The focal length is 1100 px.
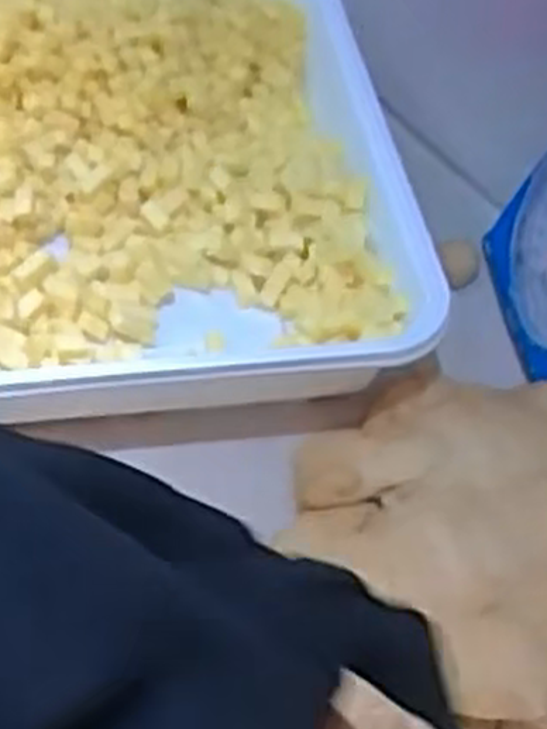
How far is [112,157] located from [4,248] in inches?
2.96

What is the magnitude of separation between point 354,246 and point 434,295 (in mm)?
55

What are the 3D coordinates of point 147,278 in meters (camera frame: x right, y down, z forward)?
(-0.062, -0.041, 0.542)

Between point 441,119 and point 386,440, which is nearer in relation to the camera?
point 386,440

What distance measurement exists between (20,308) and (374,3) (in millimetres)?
303

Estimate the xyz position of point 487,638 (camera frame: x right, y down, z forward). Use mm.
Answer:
(82, 106, 425)

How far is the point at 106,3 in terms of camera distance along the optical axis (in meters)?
0.597

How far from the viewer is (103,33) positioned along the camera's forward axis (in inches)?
23.23

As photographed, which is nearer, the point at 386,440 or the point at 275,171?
the point at 386,440

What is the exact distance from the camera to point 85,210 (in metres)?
0.571

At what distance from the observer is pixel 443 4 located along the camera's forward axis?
0.677 m

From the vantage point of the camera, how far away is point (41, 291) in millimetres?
523

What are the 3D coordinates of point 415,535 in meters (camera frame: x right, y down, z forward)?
(0.056, 0.069, 0.445)

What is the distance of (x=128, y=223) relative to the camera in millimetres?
569

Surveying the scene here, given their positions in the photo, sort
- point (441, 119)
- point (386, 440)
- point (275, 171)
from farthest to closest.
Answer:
point (441, 119) → point (275, 171) → point (386, 440)

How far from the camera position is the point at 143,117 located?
1.949 feet

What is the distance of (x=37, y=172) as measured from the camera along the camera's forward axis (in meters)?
0.554

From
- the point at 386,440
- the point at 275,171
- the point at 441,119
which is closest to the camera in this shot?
the point at 386,440

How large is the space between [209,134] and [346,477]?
22.4 centimetres

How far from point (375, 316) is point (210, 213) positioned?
4.66 inches

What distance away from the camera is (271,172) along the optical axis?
0.585m

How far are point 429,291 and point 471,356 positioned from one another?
0.091 meters

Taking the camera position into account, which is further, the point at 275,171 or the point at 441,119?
the point at 441,119
